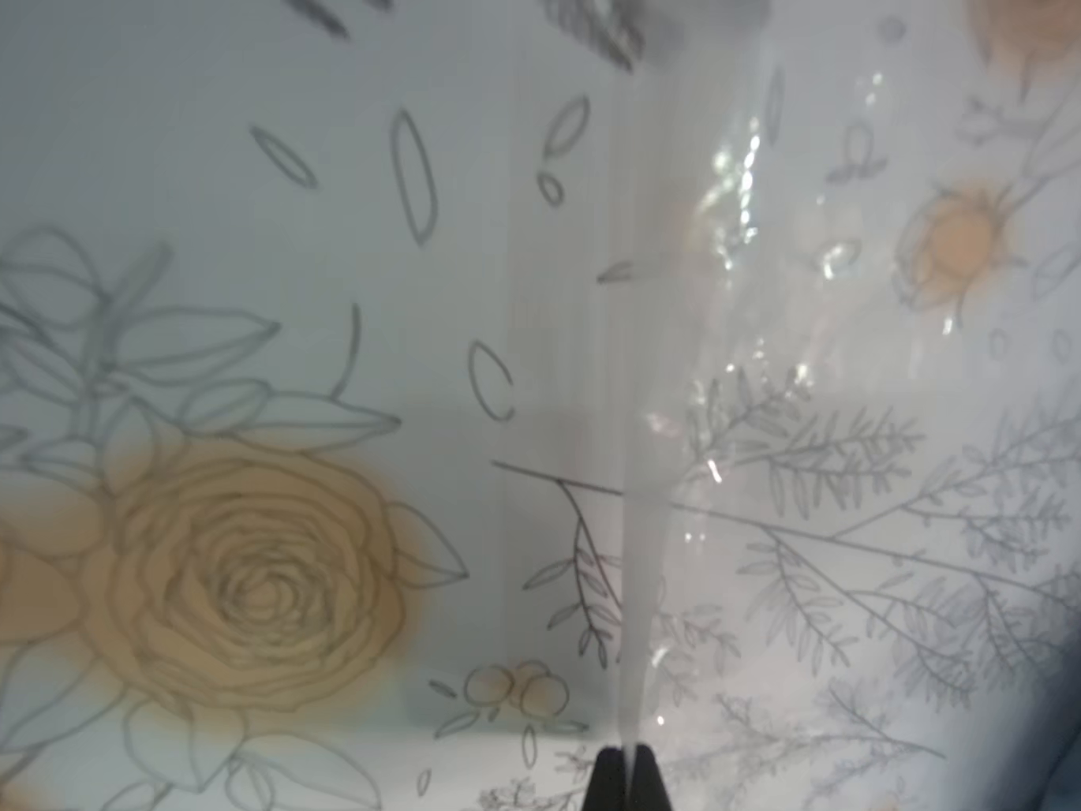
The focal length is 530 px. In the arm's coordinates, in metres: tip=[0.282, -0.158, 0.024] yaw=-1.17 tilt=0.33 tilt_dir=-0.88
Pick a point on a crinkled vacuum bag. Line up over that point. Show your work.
Crinkled vacuum bag: pixel (474, 389)
Where the gripper would land: (599, 727)
Offset right in the image ≈ -0.017 m
Offset up in the image ≈ 0.065 m
Image right, in the arm's axes = (cos(yaw), sin(yaw)) = (cos(-1.17), sin(-1.17)) = (0.390, -0.921)
Image up, in the arm's axes = (-sin(yaw), cos(yaw)) = (0.921, 0.390)
Move = offset right × image right + offset up × image up = -0.017 × (0.390, -0.921) + 0.065 × (0.921, 0.390) = (0.053, 0.041) m
New position = tip + move = (0.282, -0.158) + (0.053, 0.041) = (0.335, -0.117) m
Distance to move = √(0.053² + 0.041²) = 0.067 m
Lined up before the move (within 0.02 m)? 0.067 ≥ 0.02, so no
